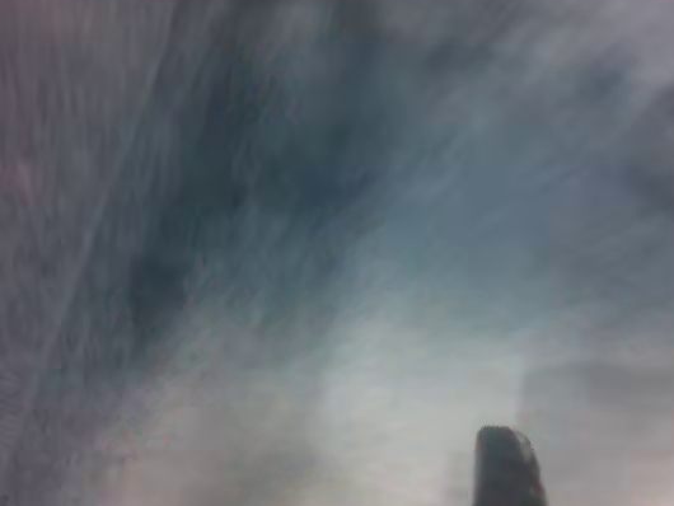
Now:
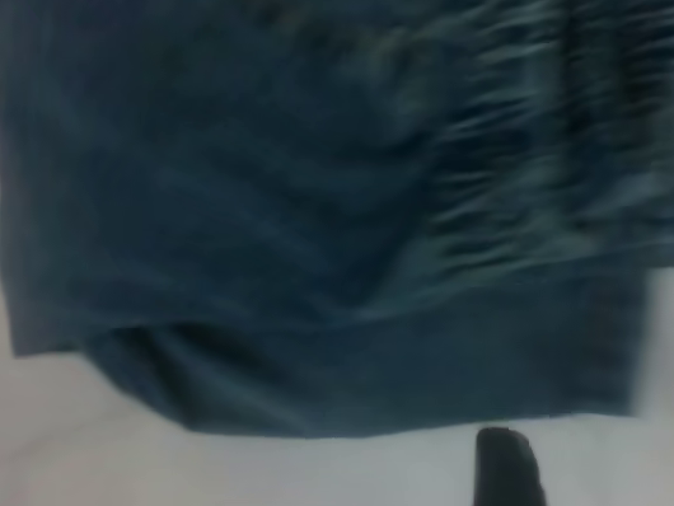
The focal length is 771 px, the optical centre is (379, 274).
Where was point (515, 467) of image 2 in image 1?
on the gripper
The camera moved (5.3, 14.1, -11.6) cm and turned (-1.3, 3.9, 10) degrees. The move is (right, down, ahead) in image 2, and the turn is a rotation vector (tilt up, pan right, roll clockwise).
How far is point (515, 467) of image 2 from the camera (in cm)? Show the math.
Match in image 1: it moves with the camera, so can't triangulate
Estimated depth ≈ 10.8 cm
